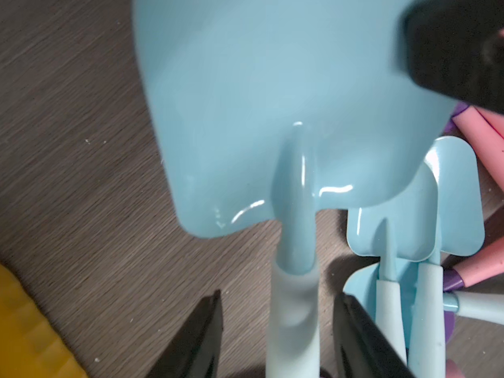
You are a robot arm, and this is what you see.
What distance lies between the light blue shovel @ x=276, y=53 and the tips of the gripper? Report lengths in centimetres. Roughly 8.1 cm
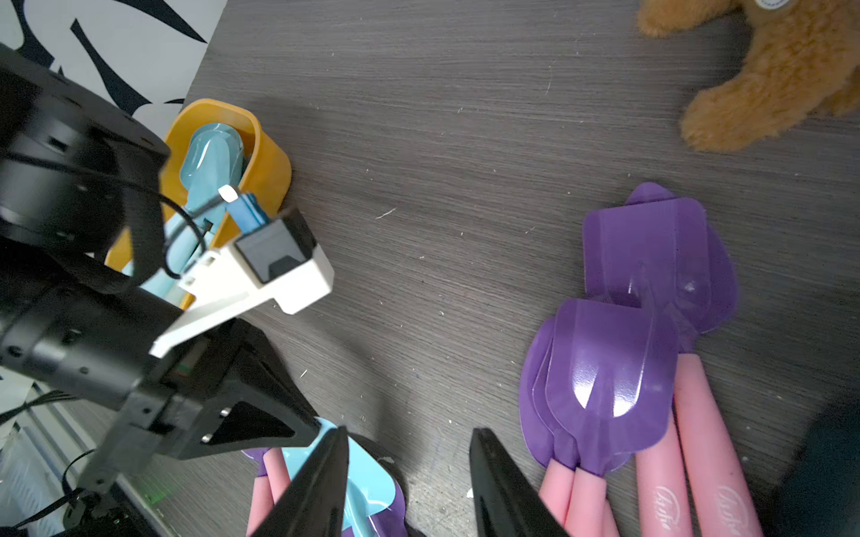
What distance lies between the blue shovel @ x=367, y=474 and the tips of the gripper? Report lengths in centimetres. Roughly 19.1 cm
